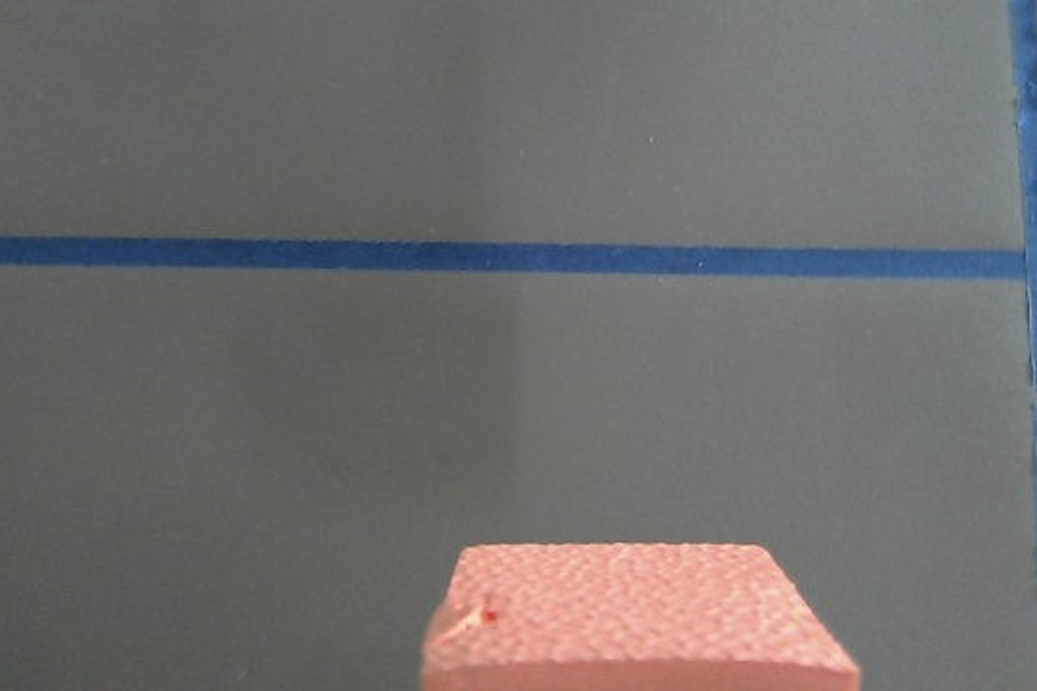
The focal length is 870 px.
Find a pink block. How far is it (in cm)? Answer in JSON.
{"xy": [536, 616], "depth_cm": 10.8}
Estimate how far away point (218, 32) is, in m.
0.297
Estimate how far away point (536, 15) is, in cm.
29.8
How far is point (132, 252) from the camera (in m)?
0.289
